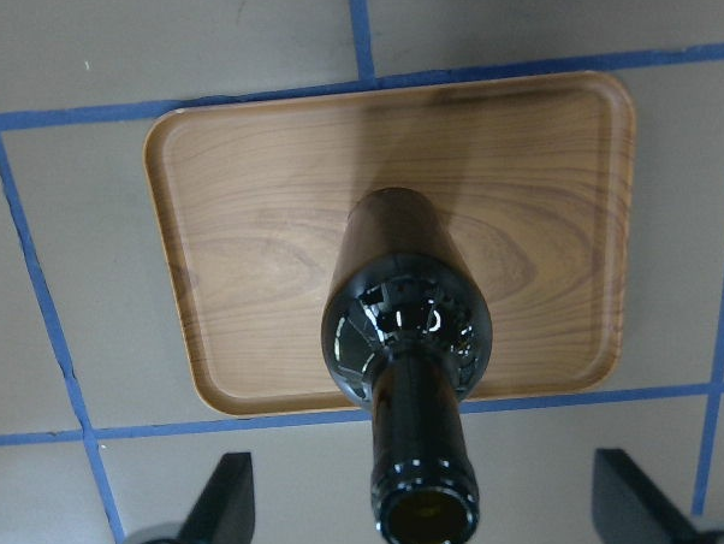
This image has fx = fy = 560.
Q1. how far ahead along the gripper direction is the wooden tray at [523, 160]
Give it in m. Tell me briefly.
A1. Estimated 0.225m.

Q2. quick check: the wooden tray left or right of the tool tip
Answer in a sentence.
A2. Pretty sure it's right.

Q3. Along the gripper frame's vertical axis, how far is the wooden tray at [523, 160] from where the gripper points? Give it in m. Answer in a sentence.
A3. It's 0.104m up.

